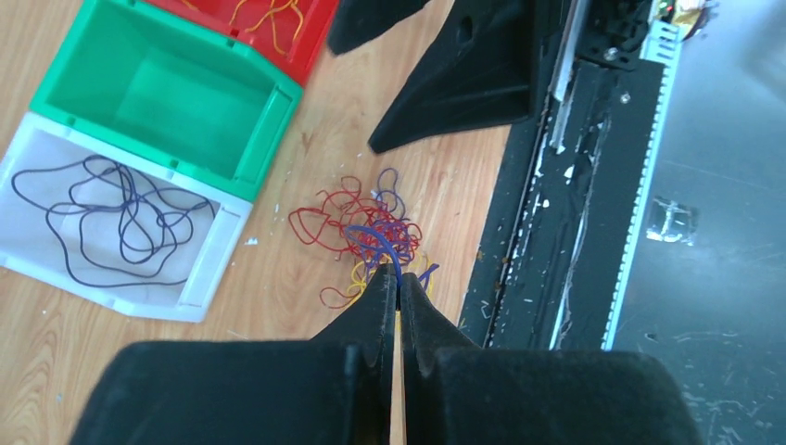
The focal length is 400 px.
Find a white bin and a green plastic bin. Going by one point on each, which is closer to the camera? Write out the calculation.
White bin: at (47, 146), depth ≈ 33.3 cm
Green plastic bin: at (154, 83), depth ≈ 40.2 cm
Compare the depths: 33.3 < 40.2
Closer: white bin
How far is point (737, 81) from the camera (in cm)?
45.5
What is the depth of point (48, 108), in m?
0.318
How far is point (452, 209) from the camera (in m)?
0.422
